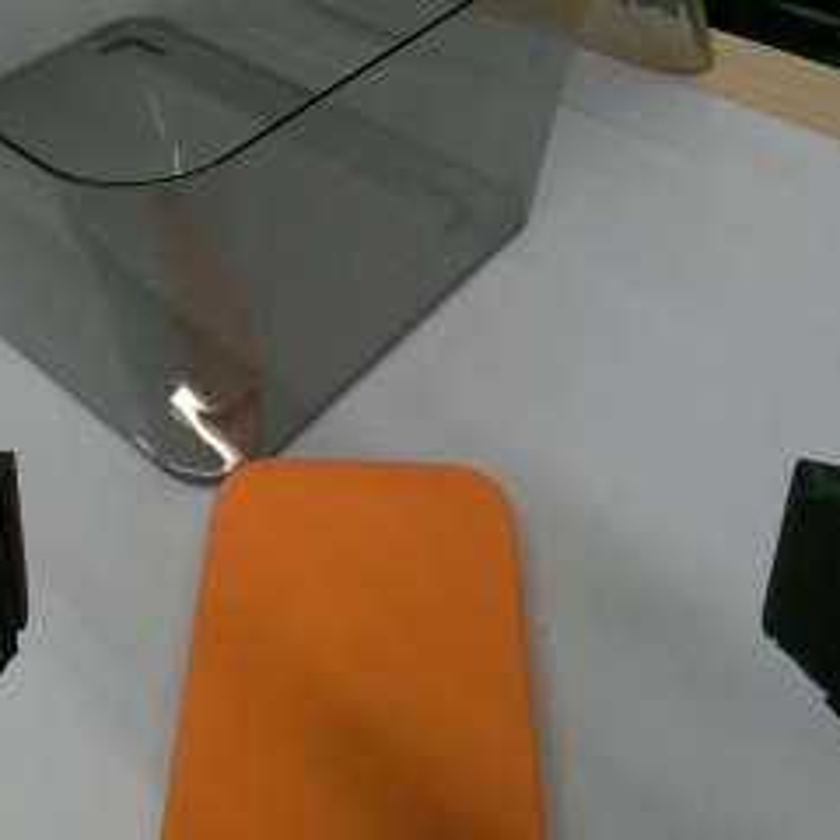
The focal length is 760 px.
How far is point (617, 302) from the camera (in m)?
0.242
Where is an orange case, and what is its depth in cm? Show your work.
Location: (358, 726)
Edges: (194, 649), (523, 649)
Span in the image = 523 - 194 = 329 px
Physical span ≈ 7.3 cm
Distance = focal length * physical span / span in the image = 760 * 7.3 / 329 = 16.9 cm
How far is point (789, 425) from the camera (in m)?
0.213
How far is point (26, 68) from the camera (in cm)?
32.8
